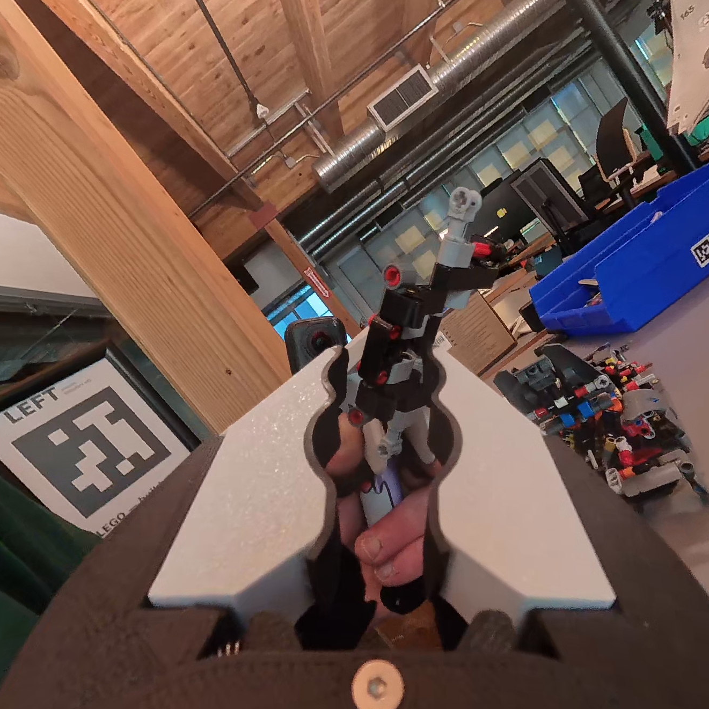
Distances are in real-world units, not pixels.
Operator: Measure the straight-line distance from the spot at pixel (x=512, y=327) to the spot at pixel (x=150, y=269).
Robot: About 72 centimetres
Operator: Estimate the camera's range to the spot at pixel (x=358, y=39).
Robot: About 470 centimetres
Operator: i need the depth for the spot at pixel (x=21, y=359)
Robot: About 357 centimetres
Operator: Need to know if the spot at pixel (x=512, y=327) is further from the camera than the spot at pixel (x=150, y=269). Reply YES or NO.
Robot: YES
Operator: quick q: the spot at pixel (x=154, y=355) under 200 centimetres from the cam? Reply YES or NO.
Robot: YES
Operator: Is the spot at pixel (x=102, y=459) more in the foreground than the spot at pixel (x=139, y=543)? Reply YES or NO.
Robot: NO
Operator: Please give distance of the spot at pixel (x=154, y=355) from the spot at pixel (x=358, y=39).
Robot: About 505 centimetres
